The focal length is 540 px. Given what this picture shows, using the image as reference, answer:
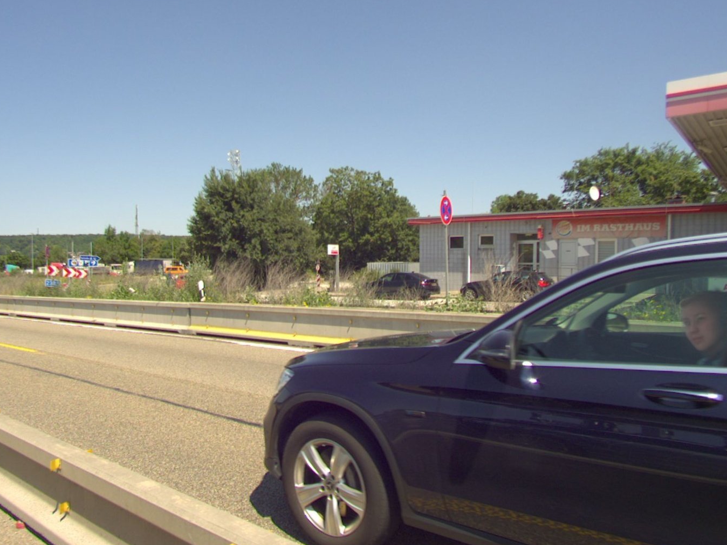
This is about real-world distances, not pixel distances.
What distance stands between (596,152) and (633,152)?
4747 mm

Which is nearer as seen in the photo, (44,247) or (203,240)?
(44,247)

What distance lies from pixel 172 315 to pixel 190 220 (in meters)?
26.8

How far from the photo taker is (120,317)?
615 inches

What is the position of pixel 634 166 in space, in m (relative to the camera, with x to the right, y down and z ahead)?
(24.57, -9.45, 51.80)

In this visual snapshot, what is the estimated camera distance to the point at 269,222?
39.9m

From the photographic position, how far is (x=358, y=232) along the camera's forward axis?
66112 mm

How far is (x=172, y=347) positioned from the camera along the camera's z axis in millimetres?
11480

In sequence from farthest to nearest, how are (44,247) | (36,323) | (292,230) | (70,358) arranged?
(292,230)
(44,247)
(36,323)
(70,358)

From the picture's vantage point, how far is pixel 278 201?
40162 millimetres

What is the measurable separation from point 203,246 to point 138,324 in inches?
973

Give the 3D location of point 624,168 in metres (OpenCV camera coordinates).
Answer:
(23.72, -9.24, 51.83)

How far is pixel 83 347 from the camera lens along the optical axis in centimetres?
1166

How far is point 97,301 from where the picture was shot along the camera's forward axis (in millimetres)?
17150

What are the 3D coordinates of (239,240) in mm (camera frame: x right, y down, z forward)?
(-9252, -2319, 39290)

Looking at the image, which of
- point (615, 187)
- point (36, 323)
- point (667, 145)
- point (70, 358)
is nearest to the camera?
point (70, 358)

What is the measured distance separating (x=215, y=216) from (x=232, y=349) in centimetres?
2815

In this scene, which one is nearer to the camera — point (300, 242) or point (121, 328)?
point (121, 328)

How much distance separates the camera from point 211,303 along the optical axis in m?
13.5

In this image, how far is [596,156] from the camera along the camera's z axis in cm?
5663

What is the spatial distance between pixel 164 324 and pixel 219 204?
88.4 ft

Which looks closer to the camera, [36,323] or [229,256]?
[36,323]

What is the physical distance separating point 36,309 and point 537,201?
179 feet
